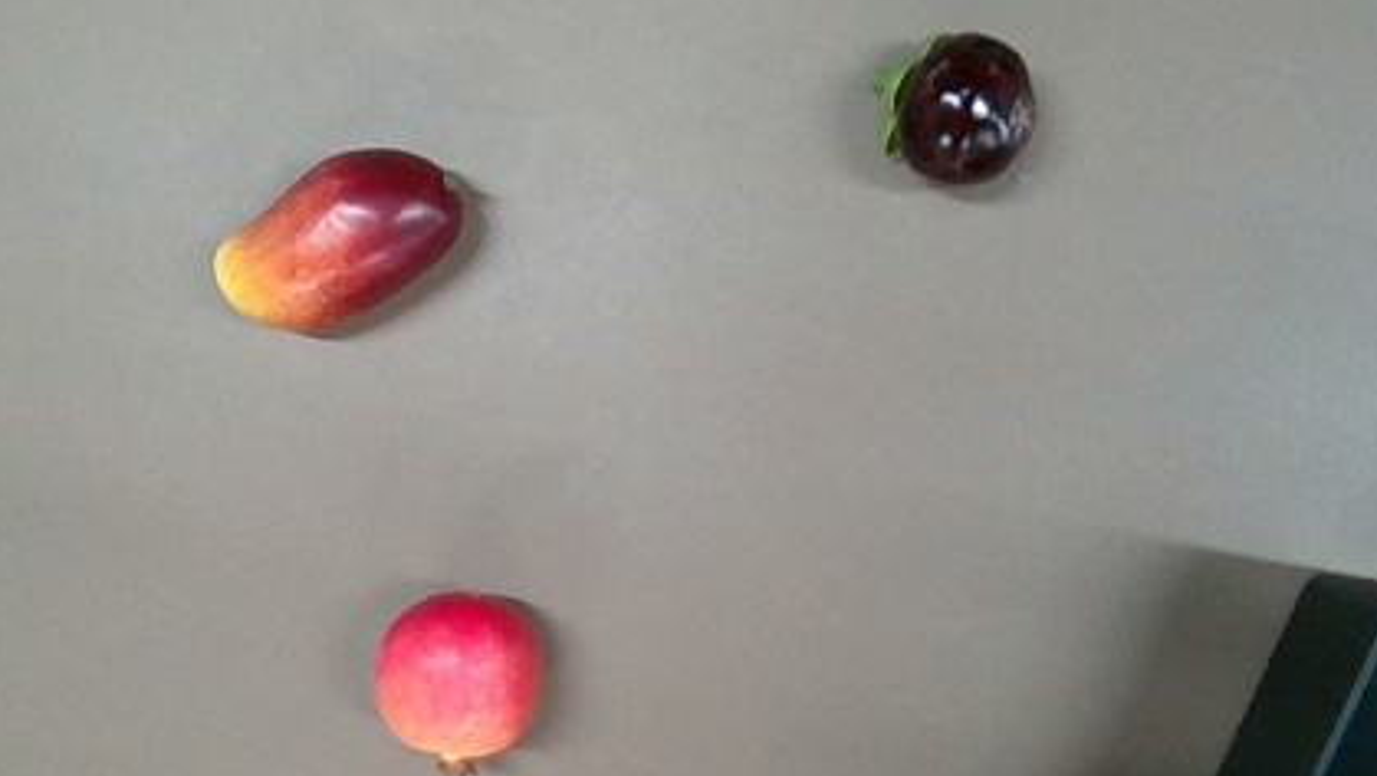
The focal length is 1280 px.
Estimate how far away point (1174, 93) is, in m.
0.552
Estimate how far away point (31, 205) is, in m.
0.652
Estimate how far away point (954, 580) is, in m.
0.595
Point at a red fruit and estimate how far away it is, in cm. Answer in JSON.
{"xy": [461, 659], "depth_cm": 57.6}
